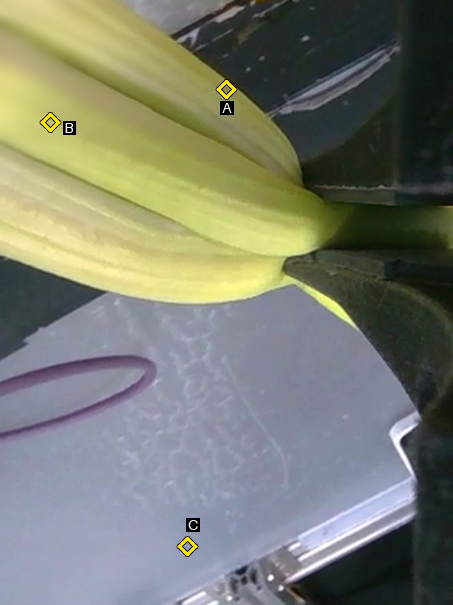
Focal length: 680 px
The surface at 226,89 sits twelve centimetres from the camera.
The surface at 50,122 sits ten centimetres from the camera.
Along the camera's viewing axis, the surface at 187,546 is sixty-four centimetres out.
